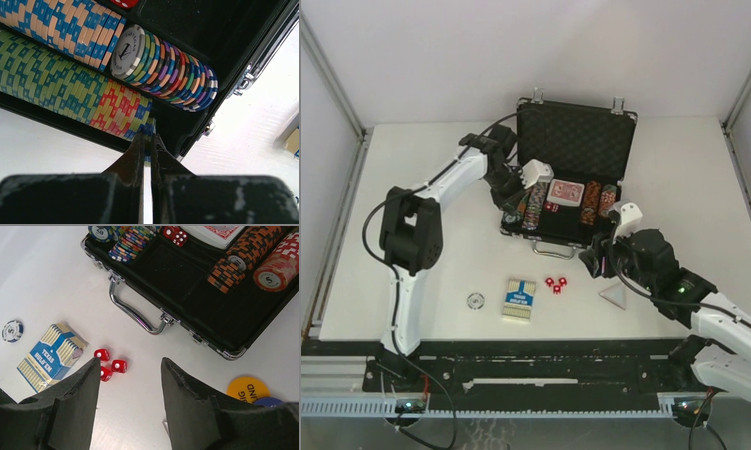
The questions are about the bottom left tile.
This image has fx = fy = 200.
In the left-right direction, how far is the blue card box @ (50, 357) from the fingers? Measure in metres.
Left: 0.126 metres

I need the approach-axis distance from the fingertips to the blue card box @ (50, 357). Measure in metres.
About 0.091 metres

